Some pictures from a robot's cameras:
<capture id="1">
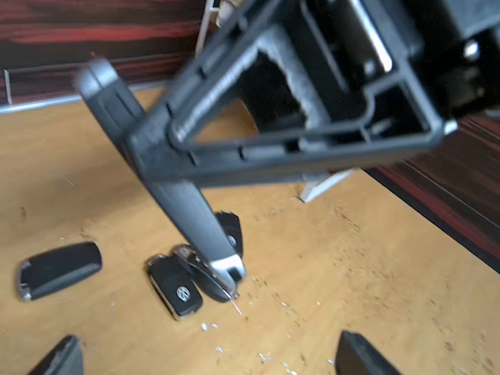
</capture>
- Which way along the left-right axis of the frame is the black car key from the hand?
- Left.
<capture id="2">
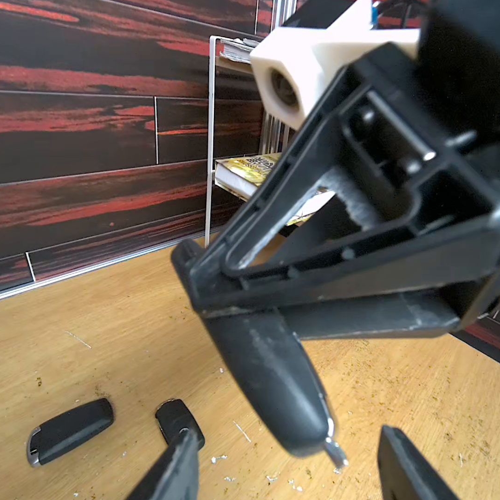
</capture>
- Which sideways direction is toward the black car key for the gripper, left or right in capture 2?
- Left.
